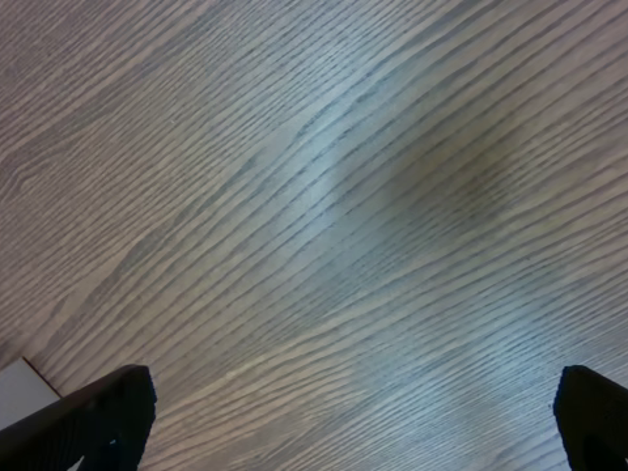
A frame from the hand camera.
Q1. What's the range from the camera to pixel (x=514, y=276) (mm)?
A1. Somewhere near 275 millimetres.

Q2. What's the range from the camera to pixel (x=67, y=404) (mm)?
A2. Somewhere near 76 millimetres.

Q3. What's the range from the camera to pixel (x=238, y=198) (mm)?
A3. Somewhere near 295 millimetres.

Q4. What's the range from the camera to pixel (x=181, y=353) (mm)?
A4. Somewhere near 338 millimetres.

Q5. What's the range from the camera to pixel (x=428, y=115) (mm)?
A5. Somewhere near 258 millimetres.

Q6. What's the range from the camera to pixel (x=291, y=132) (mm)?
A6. Somewhere near 277 millimetres.

